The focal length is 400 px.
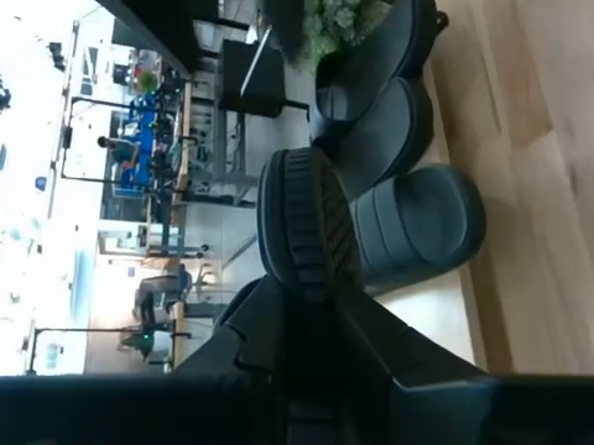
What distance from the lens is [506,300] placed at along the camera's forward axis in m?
0.356

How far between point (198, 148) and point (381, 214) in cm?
351.2

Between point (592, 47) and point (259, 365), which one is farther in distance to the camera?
point (592, 47)

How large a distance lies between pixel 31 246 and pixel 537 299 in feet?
14.135

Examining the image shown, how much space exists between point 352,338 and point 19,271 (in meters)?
4.396

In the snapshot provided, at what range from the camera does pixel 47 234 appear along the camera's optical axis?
3730 millimetres

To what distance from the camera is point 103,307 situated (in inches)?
150.76

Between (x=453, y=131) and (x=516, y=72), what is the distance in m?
0.082

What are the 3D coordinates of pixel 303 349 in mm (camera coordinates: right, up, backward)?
(1, -29, -90)

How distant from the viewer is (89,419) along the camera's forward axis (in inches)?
1.31

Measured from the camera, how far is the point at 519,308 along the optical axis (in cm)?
34.5

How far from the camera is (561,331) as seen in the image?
0.312m

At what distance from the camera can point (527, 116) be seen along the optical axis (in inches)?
13.83

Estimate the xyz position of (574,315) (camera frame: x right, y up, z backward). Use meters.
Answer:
(0.204, -0.069, -0.304)

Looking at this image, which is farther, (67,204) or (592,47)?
(67,204)

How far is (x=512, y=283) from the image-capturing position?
1.158 feet

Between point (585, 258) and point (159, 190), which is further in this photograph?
point (159, 190)
